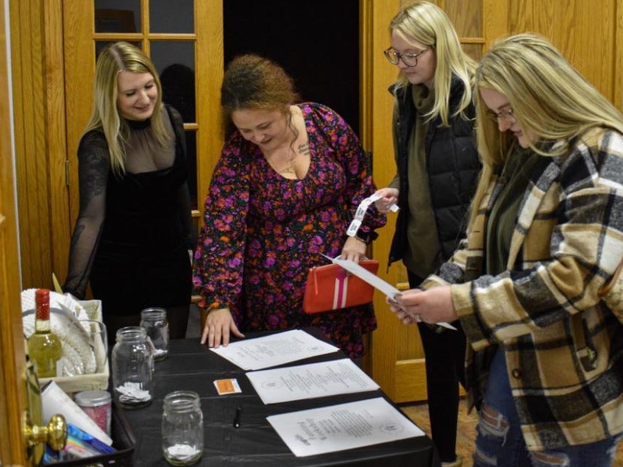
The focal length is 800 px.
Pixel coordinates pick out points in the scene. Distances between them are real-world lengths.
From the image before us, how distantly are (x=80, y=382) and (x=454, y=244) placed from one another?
4.21 ft

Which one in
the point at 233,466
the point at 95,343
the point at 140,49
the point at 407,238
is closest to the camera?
the point at 233,466

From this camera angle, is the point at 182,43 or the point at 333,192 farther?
the point at 182,43

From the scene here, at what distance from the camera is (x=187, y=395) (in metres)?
1.57

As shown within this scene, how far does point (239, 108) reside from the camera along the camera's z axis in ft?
7.40

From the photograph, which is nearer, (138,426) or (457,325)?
(138,426)

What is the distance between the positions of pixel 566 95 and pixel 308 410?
0.84m

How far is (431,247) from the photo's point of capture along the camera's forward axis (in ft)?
8.45

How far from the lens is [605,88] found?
396 centimetres

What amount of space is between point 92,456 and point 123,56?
1559mm

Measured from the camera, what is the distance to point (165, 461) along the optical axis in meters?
1.49

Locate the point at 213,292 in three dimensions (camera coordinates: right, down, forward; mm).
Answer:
(-284, 171, 2324)

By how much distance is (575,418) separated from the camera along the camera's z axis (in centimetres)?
158

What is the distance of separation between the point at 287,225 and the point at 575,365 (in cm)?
106

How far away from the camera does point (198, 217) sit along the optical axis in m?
3.43

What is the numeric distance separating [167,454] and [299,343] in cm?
73

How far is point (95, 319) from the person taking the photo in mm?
2068

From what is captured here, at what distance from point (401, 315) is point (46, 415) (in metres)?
0.80

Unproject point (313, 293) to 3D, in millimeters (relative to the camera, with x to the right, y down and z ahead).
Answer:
(6, 167, 2245)

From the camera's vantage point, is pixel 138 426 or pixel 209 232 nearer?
pixel 138 426

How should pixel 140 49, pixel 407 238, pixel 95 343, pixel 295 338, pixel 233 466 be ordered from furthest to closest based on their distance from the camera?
pixel 140 49 → pixel 407 238 → pixel 295 338 → pixel 95 343 → pixel 233 466

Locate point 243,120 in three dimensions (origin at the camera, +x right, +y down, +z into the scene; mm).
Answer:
(-193, -324, 2270)

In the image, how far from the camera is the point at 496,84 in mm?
1594
